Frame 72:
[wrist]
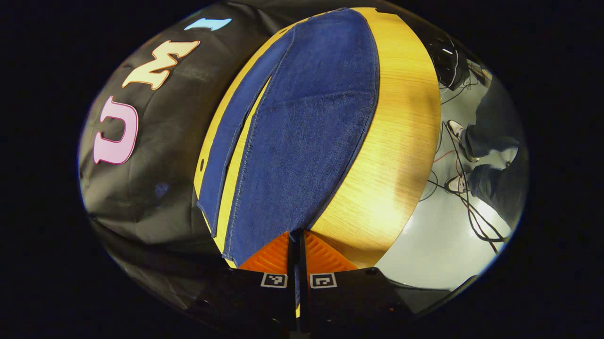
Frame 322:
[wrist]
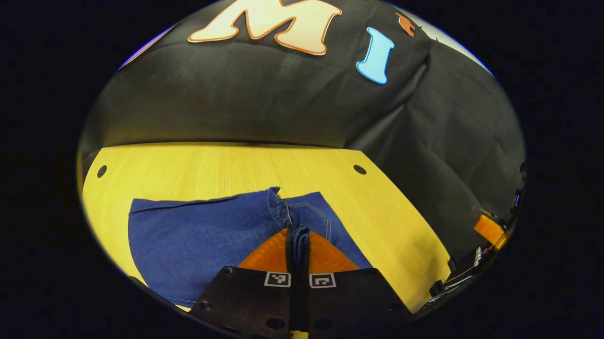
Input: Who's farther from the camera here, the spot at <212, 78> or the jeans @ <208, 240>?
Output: The spot at <212, 78>.
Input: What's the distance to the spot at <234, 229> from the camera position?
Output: Roughly 184 mm.
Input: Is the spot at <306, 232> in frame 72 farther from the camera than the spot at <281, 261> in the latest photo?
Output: Yes.
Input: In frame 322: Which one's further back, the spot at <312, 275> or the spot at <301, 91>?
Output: The spot at <301, 91>.
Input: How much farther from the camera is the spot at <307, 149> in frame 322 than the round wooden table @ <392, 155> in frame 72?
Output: 411 mm.
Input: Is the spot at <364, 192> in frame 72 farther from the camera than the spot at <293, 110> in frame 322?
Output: No.
